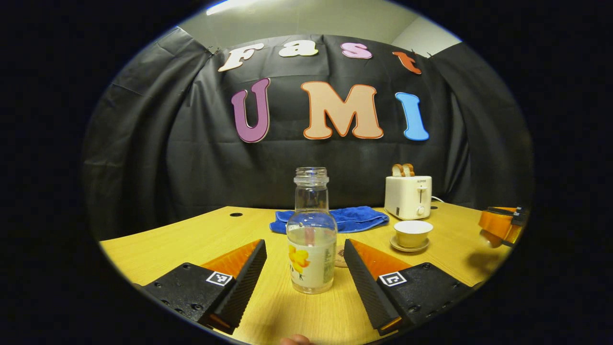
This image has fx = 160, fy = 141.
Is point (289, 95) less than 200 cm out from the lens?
Yes

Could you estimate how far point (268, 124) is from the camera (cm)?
66.9 cm

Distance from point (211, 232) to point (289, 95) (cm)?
74.0 cm

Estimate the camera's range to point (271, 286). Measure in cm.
19.0 cm

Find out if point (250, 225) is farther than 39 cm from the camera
Yes

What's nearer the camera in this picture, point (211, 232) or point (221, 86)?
Point (211, 232)

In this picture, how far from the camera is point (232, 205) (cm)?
71.6 cm

